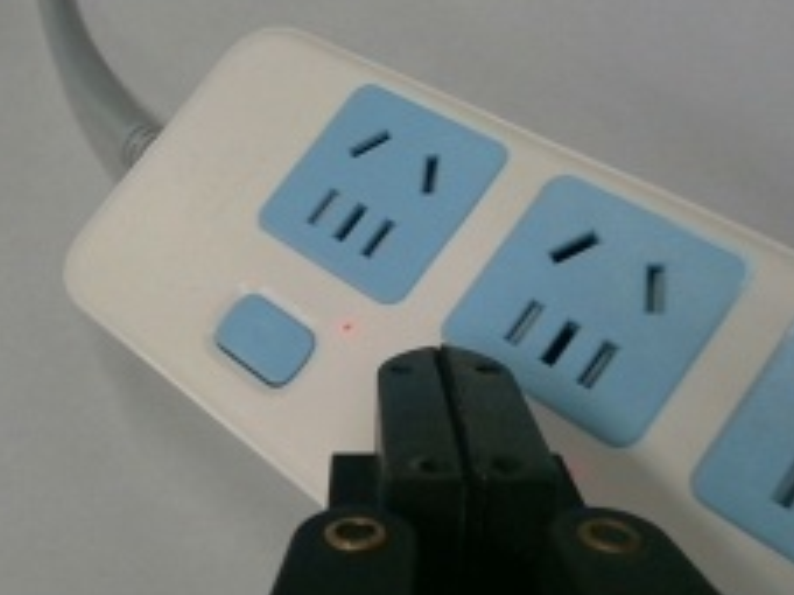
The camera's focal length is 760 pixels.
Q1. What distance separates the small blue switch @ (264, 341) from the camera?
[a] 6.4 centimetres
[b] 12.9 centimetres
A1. b

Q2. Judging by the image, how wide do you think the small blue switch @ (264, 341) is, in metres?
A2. 0.011 metres

